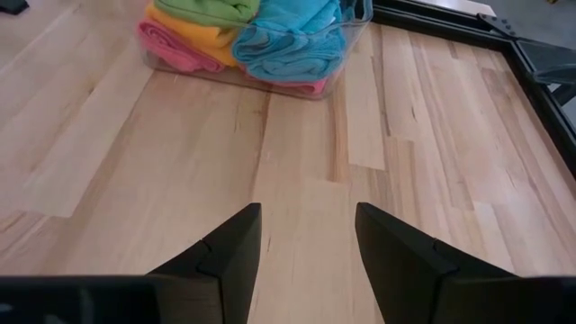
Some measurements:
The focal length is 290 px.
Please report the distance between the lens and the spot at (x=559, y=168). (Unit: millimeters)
362
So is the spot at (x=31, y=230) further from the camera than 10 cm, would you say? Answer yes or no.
yes
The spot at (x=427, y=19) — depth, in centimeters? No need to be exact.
50
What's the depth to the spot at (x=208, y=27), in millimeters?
303
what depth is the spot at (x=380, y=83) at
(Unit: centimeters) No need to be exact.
40
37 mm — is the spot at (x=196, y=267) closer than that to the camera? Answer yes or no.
no
